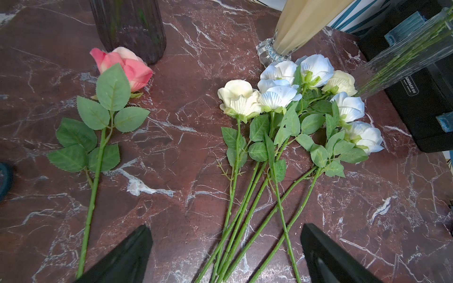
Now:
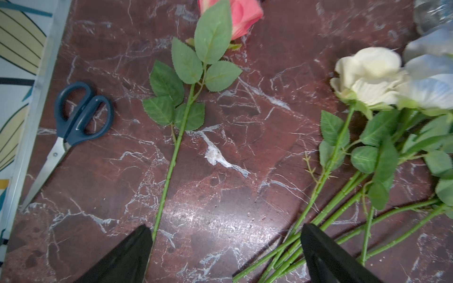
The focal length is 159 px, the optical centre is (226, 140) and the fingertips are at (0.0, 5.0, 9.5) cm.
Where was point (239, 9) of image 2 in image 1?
[130, 69]
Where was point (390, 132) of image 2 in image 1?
[267, 129]
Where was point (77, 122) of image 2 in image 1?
out of view
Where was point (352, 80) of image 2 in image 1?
[229, 102]
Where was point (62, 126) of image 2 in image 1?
out of view
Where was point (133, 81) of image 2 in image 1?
[38, 140]
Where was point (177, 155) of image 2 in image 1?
[95, 197]
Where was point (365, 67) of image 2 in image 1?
[232, 92]
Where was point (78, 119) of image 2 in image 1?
out of view
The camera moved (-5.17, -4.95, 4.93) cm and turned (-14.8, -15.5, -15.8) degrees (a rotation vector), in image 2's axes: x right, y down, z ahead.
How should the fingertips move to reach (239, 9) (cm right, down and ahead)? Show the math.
Same point in image 1: (130, 69)
Lens distortion: small
Without the rotation = (130, 69) rotated by (14.8, 15.5, 15.8) degrees = (199, 3)
Shift in x = 199 − 239 = -40 px
Pixels from centre = 199 − 226 = -27 px
Depth = (focal length × move right − pixels from centre × move ahead) / shift = (159 × (-5.17) − (-27) × 4.93) / (-40) = (-822.03 − (-133.11)) / (-40) = -688.92 / (-40) = 17.2 cm
Right of the camera ≈ 1.4 cm
Down from the camera ≈ -13.4 cm
Offset = (right, down, depth) − fingertips = (1.4, -13.4, 17.2) − (0.0, 5.0, 9.5) = (1.4, -18.4, 7.7) cm
Would closing now pinch that exact spot? no
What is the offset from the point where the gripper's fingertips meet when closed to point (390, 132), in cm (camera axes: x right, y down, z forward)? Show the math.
Same point in image 1: (267, 129)
Lens distortion: small
Without the rotation = (267, 129) rotated by (14.8, 15.5, 15.8) degrees = (329, 103)
Shift in x = 329 − 390 = -61 px
Pixels from centre = 329 − 226 = 103 px
Depth = (focal length × move right − pixels from centre × move ahead) / shift = (159 × (-5.17) − 103 × 4.93) / (-61) = (-822.03 − 507.79) / (-61) = -1329.82 / (-61) = 21.8 cm
Right of the camera = (x − centre x) × depth / focal length = (390 − 226) × 21.8 / 159 = 22.5 cm
Down from the camera = (y − centre y) × depth / focal length = (132 − 140) × 21.8 / 159 = -1.1 cm
Offset = (right, down, depth) − fingertips = (22.5, -1.1, 21.8) − (0.0, 5.0, 9.5) = (22.5, -6.1, 12.3) cm
Would closing now pinch that exact spot? no
